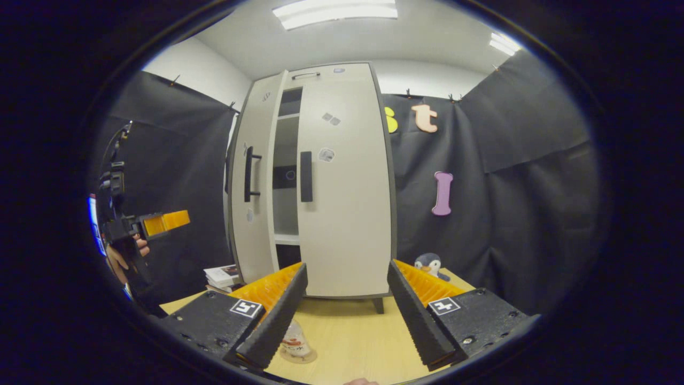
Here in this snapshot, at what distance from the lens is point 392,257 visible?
0.451m

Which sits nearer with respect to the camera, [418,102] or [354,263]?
[354,263]

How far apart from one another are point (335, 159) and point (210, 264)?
110.0 cm

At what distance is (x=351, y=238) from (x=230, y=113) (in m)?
1.344

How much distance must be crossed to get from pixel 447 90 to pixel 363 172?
1.331 m

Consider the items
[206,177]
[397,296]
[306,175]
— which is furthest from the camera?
[206,177]

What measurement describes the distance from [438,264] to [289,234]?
0.591 metres

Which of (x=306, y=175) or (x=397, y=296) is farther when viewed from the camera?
(x=306, y=175)

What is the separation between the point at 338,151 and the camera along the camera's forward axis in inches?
18.47

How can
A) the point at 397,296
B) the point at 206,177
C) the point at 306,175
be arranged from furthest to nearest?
the point at 206,177
the point at 306,175
the point at 397,296

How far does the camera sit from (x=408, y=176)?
0.981m

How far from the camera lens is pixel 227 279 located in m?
0.522

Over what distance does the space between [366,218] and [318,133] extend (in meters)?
0.312

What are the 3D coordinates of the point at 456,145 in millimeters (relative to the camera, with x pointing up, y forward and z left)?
(391, 920, -770)

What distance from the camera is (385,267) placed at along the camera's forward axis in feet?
1.484

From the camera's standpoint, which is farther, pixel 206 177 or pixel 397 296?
pixel 206 177

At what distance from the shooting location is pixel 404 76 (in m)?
1.040

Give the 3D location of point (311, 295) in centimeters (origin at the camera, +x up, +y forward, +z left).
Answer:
(-35.3, 44.8, 9.8)

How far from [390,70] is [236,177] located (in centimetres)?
152.7

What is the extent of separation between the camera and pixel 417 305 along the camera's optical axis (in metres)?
0.074

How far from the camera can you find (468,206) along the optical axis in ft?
2.899

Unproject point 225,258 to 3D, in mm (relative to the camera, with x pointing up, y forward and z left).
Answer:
(-481, 900, 806)

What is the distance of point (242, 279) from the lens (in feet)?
1.514
